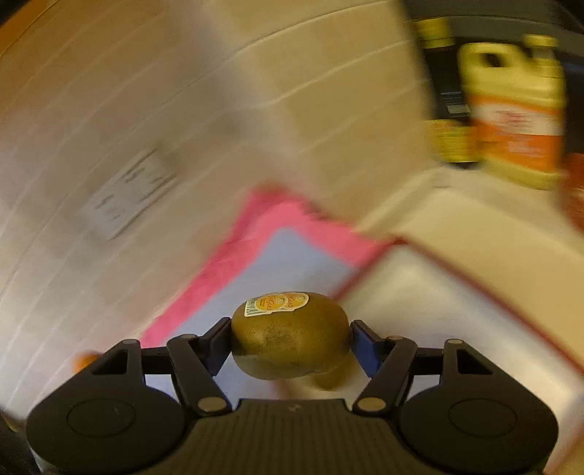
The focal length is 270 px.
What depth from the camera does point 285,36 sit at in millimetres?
244

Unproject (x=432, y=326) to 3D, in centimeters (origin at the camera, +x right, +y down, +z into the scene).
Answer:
(15.7, 7.5, 27.8)

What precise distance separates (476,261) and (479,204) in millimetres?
130

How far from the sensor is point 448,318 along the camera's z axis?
271 millimetres

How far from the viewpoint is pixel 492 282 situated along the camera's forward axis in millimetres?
303

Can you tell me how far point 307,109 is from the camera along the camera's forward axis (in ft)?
1.00

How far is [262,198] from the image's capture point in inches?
20.44

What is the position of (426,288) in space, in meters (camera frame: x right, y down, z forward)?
(0.162, 0.035, 0.309)

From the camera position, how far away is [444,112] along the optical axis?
350 mm

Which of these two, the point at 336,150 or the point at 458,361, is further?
the point at 336,150

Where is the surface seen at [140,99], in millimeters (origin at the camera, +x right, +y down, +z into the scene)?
(-257, -267, 349)

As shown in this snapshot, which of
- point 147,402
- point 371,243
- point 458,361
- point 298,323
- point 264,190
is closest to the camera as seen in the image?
point 147,402

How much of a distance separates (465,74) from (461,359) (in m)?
0.42

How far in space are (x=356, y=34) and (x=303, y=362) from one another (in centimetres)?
39.1

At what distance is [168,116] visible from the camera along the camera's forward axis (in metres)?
0.39

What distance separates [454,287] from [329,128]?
0.25 metres

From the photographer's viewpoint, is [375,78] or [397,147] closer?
[375,78]

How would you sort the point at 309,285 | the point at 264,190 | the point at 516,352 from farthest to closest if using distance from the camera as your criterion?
the point at 264,190
the point at 309,285
the point at 516,352

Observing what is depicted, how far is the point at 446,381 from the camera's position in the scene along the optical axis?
0.199 feet

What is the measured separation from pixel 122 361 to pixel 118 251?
46.7 centimetres

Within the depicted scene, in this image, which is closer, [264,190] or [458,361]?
[458,361]

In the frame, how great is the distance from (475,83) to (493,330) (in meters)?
0.33

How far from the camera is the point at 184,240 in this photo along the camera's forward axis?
1.650 feet
